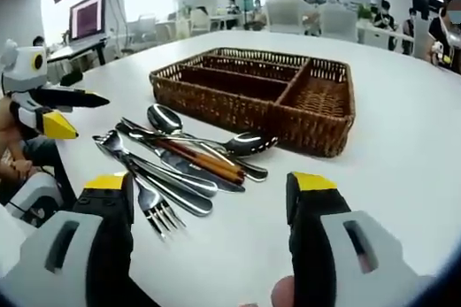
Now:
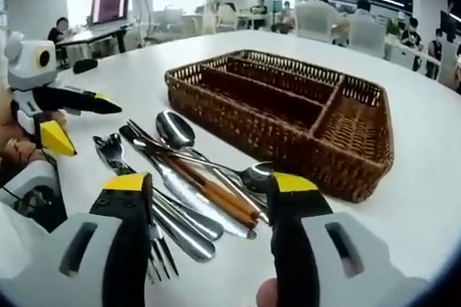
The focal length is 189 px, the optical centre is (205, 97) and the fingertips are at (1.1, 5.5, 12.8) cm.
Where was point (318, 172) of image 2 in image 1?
[290, 136]
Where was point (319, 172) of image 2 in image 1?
[291, 135]
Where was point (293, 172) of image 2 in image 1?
[269, 138]
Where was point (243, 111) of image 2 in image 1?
[219, 95]
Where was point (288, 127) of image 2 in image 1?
[257, 100]
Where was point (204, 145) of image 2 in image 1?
[191, 127]
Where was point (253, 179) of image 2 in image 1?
[235, 146]
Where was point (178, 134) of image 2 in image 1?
[167, 121]
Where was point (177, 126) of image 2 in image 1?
[165, 114]
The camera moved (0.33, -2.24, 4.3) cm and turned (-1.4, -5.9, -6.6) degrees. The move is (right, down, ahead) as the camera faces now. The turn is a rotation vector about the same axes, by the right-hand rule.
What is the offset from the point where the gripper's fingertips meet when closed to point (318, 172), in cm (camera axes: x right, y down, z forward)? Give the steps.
Match in image 1: (290, 136)
Lens distortion: too large to triangulate
Depth by eye ~ 14.5 cm
Right of the camera ~ 10.8 cm
Down from the camera ~ 7.2 cm
From the fingertips = (right, down, depth) - fingertips = (10.8, 7.2, 14.5) - (1.1, 5.5, 12.8) = (9.7, 1.7, 1.7) cm
Would the fingertips close on that exact spot? no
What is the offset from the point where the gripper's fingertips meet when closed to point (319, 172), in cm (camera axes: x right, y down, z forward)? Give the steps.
Match in image 1: (291, 135)
Lens distortion: too large to triangulate
Depth by eye ~ 14.4 cm
Right of the camera ~ 10.8 cm
Down from the camera ~ 7.1 cm
From the fingertips = (right, down, depth) - fingertips = (10.8, 7.1, 14.4) - (1.1, 5.5, 12.8) = (9.7, 1.6, 1.6) cm
Would the fingertips close on that exact spot? no
